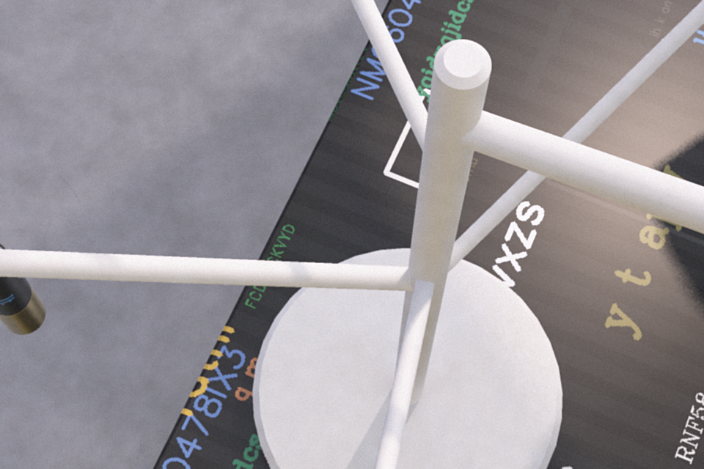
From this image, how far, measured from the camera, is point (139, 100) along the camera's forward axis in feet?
4.934

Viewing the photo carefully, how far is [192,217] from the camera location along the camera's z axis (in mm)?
1447

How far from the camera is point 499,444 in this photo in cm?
53.1

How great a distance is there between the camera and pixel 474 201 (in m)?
0.589

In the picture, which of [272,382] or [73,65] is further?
[73,65]

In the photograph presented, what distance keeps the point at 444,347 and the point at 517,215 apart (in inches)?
3.13

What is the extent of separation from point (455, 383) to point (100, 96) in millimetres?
1052

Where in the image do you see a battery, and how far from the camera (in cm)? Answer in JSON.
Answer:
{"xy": [20, 305], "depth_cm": 39.5}

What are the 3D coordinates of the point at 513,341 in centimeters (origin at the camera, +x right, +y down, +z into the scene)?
(7.1, 4.7, 54.8)

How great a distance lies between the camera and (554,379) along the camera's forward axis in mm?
542

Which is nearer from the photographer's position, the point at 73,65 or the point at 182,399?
the point at 182,399

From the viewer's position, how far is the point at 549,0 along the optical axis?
2.069ft

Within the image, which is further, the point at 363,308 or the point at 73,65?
the point at 73,65

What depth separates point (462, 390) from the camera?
0.540 m

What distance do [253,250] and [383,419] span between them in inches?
35.71

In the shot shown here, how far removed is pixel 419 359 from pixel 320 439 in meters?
0.080

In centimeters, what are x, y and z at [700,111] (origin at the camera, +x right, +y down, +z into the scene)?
(16.9, -6.0, 60.7)

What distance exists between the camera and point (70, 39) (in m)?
1.536
